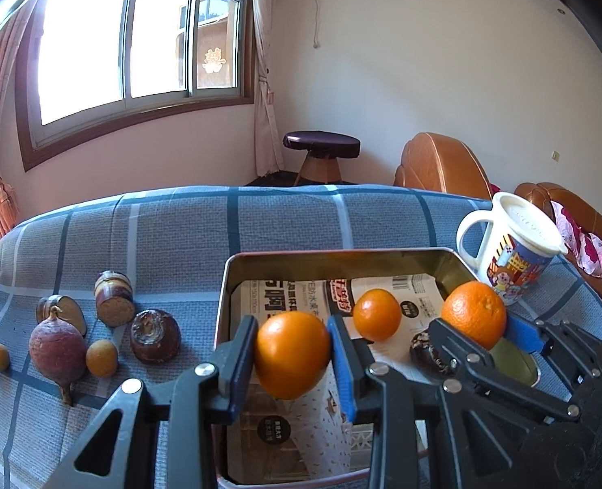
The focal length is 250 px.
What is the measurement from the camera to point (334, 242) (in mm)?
232

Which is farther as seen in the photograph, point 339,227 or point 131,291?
point 339,227

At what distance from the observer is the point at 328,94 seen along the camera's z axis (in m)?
1.969

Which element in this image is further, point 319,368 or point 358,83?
point 358,83

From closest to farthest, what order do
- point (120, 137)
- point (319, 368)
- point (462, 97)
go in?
point (319, 368) < point (120, 137) < point (462, 97)

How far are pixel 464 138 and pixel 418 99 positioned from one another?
0.541m

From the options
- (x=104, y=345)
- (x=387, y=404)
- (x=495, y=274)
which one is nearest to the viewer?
(x=387, y=404)

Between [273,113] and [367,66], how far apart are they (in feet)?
3.161

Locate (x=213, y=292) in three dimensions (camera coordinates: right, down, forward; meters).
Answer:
(-0.075, 0.041, 0.203)

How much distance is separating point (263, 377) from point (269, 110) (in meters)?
2.268

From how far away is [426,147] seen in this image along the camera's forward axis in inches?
44.81

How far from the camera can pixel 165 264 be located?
0.669ft

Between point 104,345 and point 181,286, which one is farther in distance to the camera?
point 181,286

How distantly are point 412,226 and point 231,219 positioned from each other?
186mm

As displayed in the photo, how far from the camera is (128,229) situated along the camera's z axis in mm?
204

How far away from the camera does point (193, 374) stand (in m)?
0.067

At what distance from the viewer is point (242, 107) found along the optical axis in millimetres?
1796

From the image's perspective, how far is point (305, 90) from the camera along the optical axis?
2005 millimetres

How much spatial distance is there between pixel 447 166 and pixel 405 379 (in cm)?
113.8

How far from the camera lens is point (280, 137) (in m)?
2.305

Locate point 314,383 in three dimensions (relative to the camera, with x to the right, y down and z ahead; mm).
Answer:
(6, 58, 93)

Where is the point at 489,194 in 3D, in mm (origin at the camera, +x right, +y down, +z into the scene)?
(828, -232, 848)

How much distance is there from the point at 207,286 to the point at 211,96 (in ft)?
5.932
